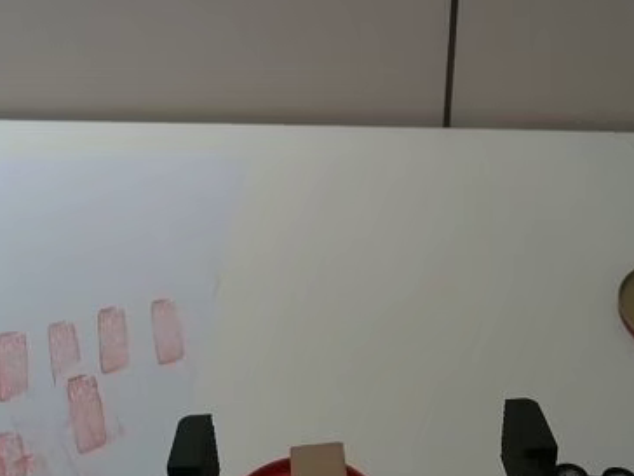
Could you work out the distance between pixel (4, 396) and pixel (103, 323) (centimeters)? 5.5 cm
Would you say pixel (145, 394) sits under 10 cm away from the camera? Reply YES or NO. NO
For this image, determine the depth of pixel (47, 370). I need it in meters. 0.314 m
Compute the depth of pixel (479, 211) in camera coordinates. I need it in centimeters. 38.7 cm
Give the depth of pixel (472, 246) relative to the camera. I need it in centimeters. 36.7 cm
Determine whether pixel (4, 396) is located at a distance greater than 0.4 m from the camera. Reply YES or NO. NO
